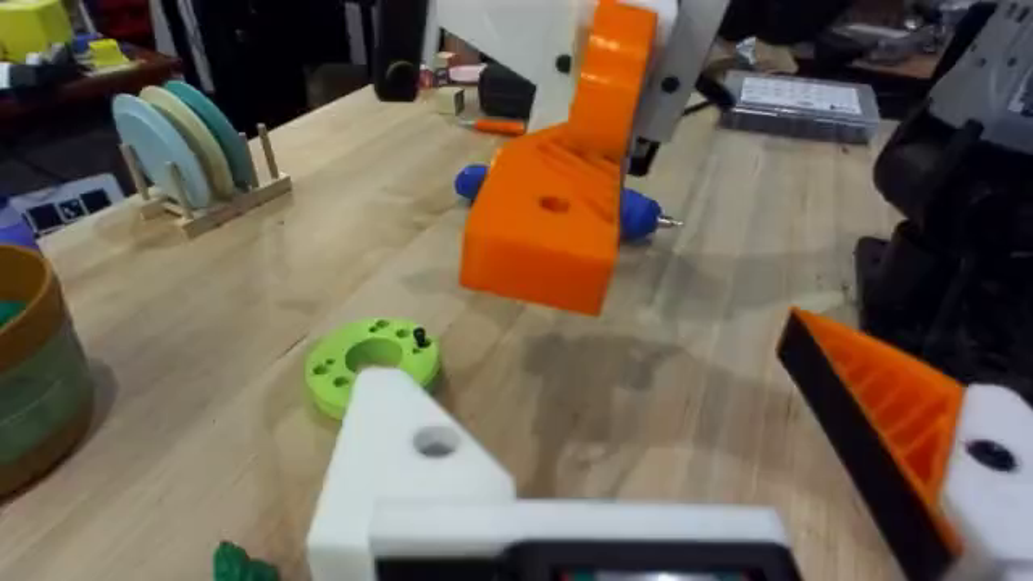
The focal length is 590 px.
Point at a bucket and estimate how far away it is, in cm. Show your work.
Position in the image: (44, 370)
Edges: (46, 260), (46, 472)
Span in pixels = 472 − 260 = 212 px
Actual span ≈ 12.0 cm
Distance = focal length × actual span ÷ span in pixels = 590 × 12.0 ÷ 212 = 33.4 cm
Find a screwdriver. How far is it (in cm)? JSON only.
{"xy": [643, 218], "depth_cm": 52.6}
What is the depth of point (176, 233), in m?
0.563
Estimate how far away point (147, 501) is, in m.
0.325
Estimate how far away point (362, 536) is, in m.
0.112
